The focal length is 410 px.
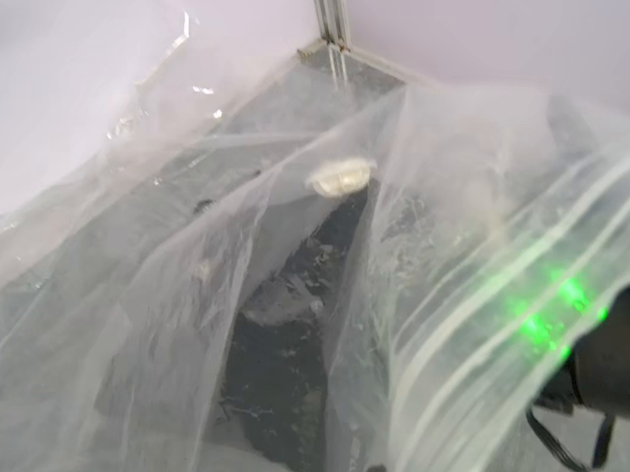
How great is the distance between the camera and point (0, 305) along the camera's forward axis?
484 mm

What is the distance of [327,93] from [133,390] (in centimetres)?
42.2

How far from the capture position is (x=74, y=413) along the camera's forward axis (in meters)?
0.40

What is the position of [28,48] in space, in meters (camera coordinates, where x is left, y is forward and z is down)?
(0.294, 0.493, -0.183)

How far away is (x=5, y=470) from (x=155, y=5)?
1.636ft

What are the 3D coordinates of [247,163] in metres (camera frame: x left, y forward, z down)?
(0.080, 0.539, -0.085)

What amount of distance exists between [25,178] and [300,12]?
0.47m

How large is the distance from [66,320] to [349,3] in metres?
0.54

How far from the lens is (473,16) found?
1.637ft

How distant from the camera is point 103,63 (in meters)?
0.55

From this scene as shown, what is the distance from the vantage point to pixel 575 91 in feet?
1.48

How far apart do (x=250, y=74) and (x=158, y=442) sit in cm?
48.5

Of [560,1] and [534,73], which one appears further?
[534,73]

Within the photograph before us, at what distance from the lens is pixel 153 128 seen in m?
0.61

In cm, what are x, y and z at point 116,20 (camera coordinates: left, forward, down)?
(22.9, 54.2, -23.8)

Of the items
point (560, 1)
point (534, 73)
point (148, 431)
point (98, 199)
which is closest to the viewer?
point (148, 431)

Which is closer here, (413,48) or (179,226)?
(179,226)

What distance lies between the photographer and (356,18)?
25.12 inches

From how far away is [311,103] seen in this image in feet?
1.93

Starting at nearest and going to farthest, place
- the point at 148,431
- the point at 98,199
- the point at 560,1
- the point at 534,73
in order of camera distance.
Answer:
1. the point at 148,431
2. the point at 560,1
3. the point at 534,73
4. the point at 98,199

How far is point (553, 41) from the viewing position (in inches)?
17.43

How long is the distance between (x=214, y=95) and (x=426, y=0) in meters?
0.32

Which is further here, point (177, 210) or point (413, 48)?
point (413, 48)
